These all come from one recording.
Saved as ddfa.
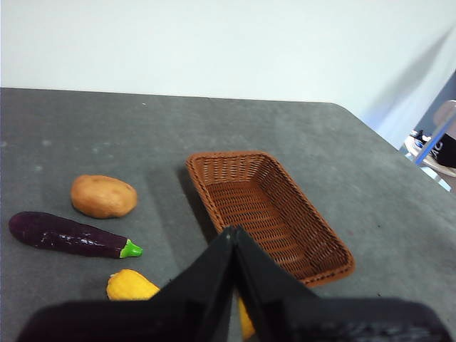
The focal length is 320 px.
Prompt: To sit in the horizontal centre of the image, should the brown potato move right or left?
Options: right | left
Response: right

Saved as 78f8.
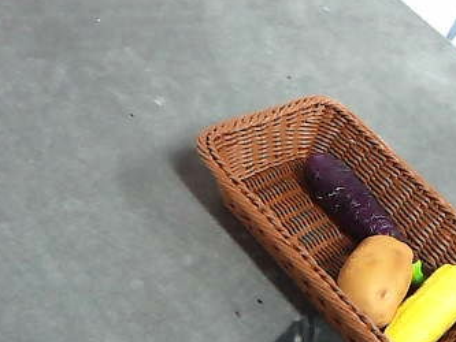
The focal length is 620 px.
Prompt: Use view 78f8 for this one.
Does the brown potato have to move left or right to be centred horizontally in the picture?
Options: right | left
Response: left

